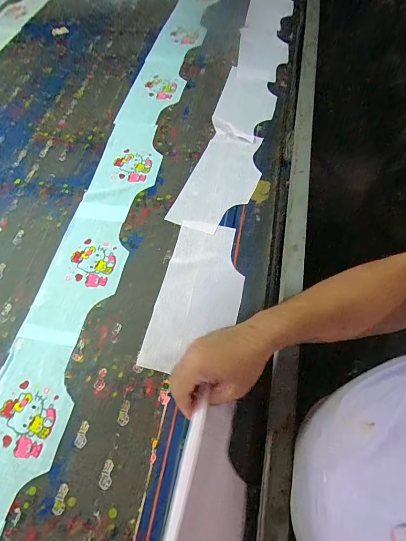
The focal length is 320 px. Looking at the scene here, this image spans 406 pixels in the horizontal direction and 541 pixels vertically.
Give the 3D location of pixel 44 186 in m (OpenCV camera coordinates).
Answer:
(-0.338, -0.179, 0.683)

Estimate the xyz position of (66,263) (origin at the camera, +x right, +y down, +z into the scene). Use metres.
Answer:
(-0.250, -0.013, 0.587)

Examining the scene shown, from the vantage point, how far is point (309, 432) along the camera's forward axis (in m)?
0.41

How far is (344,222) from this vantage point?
1.20 m

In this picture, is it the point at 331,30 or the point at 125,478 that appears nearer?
the point at 331,30

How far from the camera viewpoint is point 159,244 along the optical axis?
593mm

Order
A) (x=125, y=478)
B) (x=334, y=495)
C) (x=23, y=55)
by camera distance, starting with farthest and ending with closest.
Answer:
(x=23, y=55), (x=125, y=478), (x=334, y=495)

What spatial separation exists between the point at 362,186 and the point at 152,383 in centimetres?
97.4

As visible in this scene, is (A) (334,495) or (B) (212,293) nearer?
(A) (334,495)

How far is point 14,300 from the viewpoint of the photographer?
55.9 centimetres

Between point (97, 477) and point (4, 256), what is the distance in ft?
1.38

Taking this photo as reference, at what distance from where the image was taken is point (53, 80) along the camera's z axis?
863mm

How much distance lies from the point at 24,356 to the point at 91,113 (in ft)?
1.92

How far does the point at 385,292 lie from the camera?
39.7cm

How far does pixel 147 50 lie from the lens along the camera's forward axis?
88.4 cm

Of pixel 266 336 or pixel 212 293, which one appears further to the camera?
pixel 212 293

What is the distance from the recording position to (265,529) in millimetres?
399

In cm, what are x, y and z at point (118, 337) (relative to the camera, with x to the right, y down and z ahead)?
(-13.6, 10.8, 51.7)

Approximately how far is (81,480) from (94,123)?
72.1 centimetres

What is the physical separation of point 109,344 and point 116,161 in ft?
1.34

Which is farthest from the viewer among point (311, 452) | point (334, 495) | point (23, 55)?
point (23, 55)

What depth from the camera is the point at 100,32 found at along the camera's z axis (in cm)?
94.6

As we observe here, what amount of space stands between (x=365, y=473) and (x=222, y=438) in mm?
185
